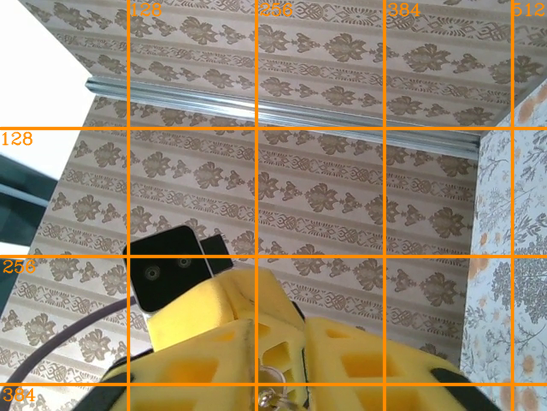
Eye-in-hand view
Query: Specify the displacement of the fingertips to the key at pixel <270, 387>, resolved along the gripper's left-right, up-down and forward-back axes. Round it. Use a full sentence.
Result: Getting the fingertips onto the key at pixel <270, 387> requires moving 0 cm left, 2 cm down and 0 cm back.
